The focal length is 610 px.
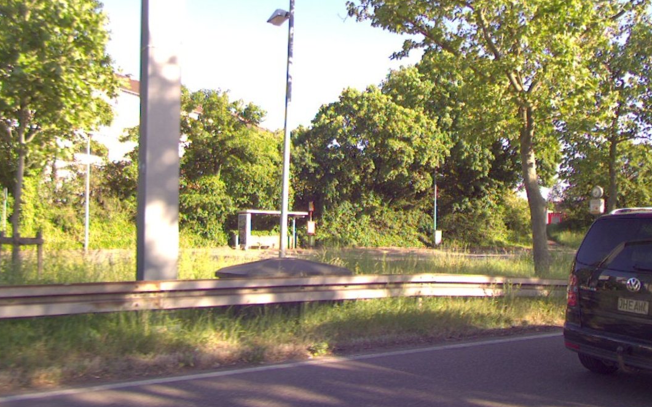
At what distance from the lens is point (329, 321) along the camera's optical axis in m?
7.61

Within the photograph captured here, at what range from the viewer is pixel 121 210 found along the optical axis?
118ft

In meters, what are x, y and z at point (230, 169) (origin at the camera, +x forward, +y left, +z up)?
(37.80, 5.96, 2.03)

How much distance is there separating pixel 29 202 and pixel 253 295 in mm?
29312

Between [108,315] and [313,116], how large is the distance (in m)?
37.4

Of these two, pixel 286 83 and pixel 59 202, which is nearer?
pixel 286 83

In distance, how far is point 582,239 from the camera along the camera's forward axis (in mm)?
4821

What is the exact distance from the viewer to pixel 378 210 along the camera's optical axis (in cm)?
4441

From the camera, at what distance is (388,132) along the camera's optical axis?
1478 inches

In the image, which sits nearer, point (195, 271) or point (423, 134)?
point (195, 271)

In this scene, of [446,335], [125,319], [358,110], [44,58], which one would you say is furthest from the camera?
[358,110]

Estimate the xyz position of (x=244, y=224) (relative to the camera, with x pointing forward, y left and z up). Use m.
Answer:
(36.67, 4.98, -1.26)

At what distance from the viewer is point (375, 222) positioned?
147 feet

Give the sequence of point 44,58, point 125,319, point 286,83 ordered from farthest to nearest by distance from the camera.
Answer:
point 286,83 → point 44,58 → point 125,319

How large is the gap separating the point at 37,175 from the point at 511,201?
130 feet

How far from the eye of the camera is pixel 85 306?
243 inches

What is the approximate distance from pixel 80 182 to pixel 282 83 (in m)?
25.3

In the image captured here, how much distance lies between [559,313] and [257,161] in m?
34.2

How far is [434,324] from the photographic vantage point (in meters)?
7.87

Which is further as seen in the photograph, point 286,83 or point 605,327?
point 286,83

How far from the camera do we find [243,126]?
36178mm

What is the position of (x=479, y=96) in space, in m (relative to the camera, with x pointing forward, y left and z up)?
(13.85, -3.46, 2.34)

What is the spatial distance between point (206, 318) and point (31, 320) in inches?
72.7
